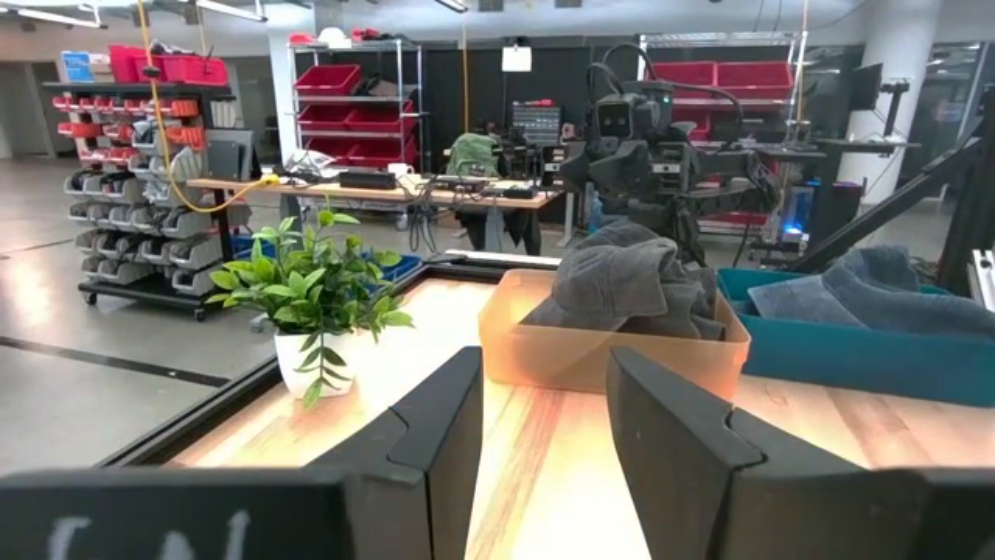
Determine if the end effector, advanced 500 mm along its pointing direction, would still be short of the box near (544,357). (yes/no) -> no
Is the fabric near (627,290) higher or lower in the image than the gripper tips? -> higher
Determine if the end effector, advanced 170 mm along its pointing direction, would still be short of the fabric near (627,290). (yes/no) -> yes
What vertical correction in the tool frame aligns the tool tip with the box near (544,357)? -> down: 175 mm
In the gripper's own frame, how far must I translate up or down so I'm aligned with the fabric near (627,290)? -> down: 105 mm
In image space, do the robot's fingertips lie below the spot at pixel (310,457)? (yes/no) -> no
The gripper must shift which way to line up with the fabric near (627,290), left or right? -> right
